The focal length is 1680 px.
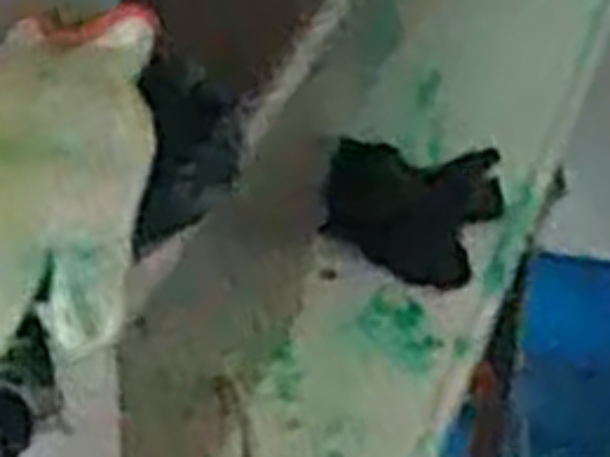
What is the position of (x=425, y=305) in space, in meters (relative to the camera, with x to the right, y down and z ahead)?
(0.059, 0.038, 0.828)

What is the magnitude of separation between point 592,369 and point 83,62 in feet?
3.688

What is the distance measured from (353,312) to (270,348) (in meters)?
0.056

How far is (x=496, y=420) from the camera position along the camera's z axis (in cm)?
169.6

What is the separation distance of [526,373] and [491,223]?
2.683 ft

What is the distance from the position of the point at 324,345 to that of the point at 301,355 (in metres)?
0.013

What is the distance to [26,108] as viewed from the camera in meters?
0.603

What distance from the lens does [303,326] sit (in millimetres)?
797

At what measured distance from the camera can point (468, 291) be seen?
834mm

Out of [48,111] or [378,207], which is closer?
[48,111]

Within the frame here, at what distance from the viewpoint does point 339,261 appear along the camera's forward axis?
838 mm

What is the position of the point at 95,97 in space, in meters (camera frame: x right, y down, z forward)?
(-0.077, -0.048, 0.611)

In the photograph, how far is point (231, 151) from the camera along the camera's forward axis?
2.018ft

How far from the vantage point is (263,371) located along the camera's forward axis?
0.764 meters

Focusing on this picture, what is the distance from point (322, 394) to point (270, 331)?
0.129 ft

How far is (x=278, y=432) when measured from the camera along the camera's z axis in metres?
0.752

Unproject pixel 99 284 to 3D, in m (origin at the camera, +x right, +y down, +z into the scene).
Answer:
(-0.071, 0.019, 0.577)

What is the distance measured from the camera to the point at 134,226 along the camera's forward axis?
23.55 inches

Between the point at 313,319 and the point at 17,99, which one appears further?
the point at 313,319

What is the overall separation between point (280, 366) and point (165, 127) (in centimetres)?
20.3
